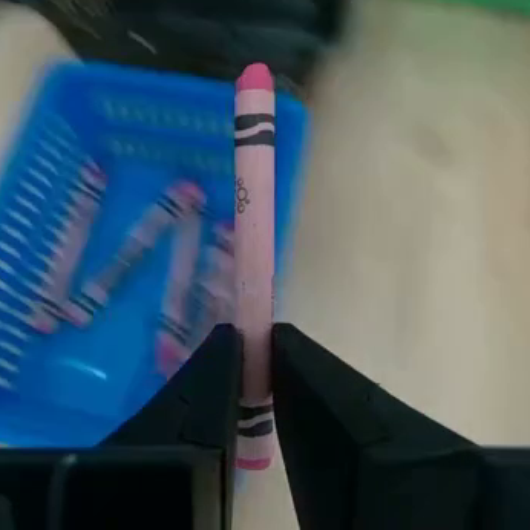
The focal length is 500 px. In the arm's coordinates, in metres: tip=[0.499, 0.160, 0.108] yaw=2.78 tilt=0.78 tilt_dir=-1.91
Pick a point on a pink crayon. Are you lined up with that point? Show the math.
Pink crayon: at (253, 209)
Going straight down, the gripper lands at: (262, 341)
Error right in the image: about -0.002 m
Error up in the image: about 0.020 m
Image right, in the arm's axes = (cos(yaw), sin(yaw)) = (cos(2.78), sin(2.78)) = (-0.935, 0.354)
Image up, in the arm's axes = (-sin(yaw), cos(yaw)) = (-0.354, -0.935)
Move = error right * image right + error up * image up = -0.002 * (-0.935, 0.354) + 0.020 * (-0.354, -0.935) = (-0.005, -0.019) m
New position = tip + move = (0.499, 0.160) + (-0.005, -0.019) = (0.494, 0.141) m
Distance to move = sqrt((-0.005)^2 + (-0.019)^2) = 0.01965 m
Lined up (within 0.02 m)? 0.01965 < 0.02, so yes
